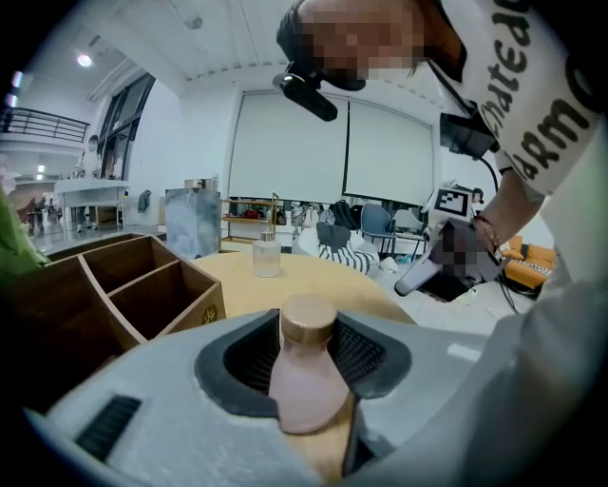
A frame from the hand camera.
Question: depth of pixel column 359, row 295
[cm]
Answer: 26.4 cm

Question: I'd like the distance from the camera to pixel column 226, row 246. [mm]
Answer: 1667 mm

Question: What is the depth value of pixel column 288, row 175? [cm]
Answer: 201.0 cm

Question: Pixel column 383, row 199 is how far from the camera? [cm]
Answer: 210.0 cm

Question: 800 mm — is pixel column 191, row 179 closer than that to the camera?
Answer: no

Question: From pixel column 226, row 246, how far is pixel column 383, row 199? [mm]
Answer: 2403 mm

